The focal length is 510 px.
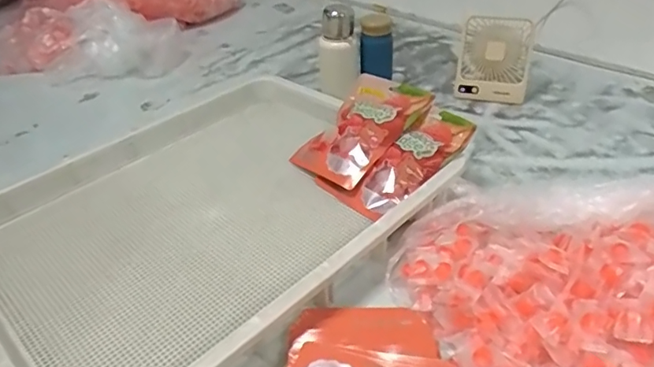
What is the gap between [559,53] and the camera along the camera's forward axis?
47.41 inches

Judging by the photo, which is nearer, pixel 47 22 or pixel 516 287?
pixel 516 287

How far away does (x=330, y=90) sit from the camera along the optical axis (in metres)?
1.10

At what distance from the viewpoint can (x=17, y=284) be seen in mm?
633

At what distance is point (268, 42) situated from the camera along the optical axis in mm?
1388

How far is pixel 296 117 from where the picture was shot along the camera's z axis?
1.12 metres

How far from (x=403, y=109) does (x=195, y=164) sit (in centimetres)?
43.9

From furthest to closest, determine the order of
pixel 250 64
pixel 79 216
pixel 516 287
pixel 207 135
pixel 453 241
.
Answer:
pixel 250 64
pixel 207 135
pixel 79 216
pixel 453 241
pixel 516 287

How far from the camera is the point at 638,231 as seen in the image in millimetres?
591

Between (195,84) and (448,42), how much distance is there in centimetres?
63.7

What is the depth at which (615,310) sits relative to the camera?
51.6cm

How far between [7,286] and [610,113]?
101.4 centimetres

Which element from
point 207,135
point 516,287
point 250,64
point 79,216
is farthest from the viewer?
point 250,64

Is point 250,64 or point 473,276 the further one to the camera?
point 250,64

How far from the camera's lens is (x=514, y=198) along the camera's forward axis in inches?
26.19

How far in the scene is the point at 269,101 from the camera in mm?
1064

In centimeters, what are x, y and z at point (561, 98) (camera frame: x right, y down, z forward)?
(46.5, -17.0, 102.0)

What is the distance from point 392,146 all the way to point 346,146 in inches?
2.81

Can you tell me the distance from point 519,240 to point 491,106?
17.22 inches

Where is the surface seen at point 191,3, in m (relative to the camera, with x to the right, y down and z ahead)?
(-0.384, -0.512, 1.459)

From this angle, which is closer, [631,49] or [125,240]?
[125,240]

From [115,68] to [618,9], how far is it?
1138mm

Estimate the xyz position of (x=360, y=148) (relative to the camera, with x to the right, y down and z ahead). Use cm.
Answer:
(5.1, -5.4, 78.5)
